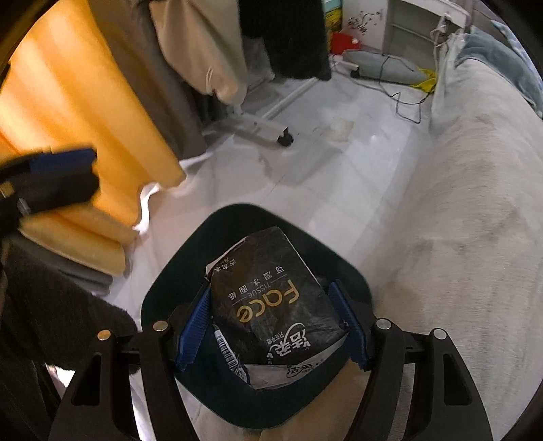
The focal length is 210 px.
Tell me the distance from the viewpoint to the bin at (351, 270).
0.195 m.

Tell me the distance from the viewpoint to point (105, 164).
0.422 m.

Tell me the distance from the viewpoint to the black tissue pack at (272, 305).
0.088 m.

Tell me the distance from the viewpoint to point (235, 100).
0.354 m.

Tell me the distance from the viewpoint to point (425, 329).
0.092 m.

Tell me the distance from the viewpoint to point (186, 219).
0.578 m.

